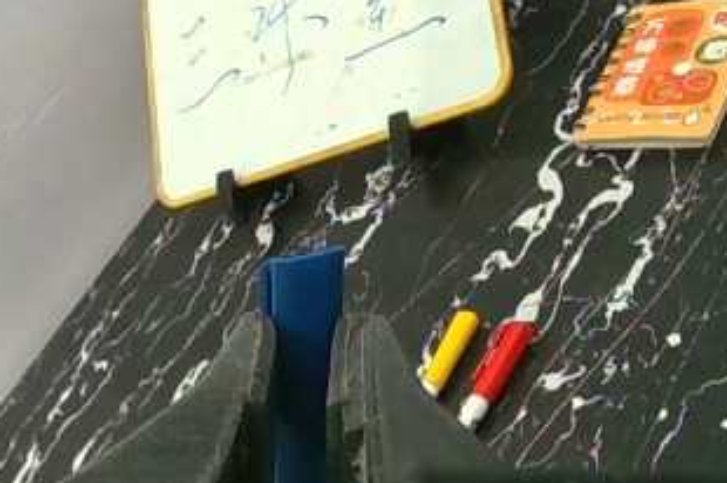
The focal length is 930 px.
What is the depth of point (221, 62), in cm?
67.6
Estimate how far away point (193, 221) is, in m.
0.718
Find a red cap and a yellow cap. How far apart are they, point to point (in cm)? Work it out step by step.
Red cap: at (507, 345), depth ≈ 43.1 cm
Yellow cap: at (465, 322), depth ≈ 45.8 cm
Gap in the image plane ≈ 1.9 cm
Depth gap = 45.8 - 43.1 = 2.7 cm
Straight-line distance = √(gap in the image plane² + depth gap²) = √(1.9² + 2.7²) = 3.3 cm
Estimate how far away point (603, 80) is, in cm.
51.7
